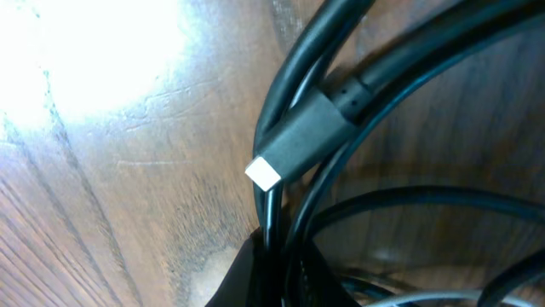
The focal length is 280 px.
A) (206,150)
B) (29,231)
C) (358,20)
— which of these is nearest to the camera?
(358,20)

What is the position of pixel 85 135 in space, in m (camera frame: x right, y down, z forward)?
(-0.050, -0.005, 0.073)

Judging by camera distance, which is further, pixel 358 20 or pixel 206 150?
pixel 206 150

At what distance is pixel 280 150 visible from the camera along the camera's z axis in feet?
0.202

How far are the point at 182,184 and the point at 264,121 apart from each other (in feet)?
0.111

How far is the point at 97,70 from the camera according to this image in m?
0.063

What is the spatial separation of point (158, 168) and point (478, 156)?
0.084 meters

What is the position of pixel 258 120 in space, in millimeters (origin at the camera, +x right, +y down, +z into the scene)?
(-4, -8, 67)

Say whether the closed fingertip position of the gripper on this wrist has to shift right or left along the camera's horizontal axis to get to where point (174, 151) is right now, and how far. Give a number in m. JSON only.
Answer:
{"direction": "left", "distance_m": 0.026}

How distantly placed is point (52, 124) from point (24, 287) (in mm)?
94

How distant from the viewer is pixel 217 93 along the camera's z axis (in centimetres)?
6.5

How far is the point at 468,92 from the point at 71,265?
0.468 ft

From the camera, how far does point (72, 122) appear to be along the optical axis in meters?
0.071

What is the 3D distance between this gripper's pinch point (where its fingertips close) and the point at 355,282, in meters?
0.033

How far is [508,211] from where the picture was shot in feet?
0.249

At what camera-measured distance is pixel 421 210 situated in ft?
0.265

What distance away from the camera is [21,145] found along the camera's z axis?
7.6 centimetres

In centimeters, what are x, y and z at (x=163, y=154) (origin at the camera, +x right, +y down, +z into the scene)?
(-3.0, 0.0, 7.5)

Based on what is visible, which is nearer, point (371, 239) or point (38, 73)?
point (38, 73)

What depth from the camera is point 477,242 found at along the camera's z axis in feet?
0.284

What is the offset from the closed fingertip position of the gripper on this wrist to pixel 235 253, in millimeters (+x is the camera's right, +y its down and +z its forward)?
(-13, 1, 2)

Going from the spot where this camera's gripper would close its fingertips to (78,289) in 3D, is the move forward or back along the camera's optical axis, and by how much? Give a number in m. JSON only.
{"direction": "forward", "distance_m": 0.021}

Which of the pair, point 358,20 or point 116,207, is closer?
point 358,20

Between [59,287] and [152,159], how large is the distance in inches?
3.50

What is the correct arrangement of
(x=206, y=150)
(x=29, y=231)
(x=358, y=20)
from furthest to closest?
(x=29, y=231)
(x=206, y=150)
(x=358, y=20)

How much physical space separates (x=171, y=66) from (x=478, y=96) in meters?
0.068

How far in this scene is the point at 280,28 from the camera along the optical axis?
0.184 feet
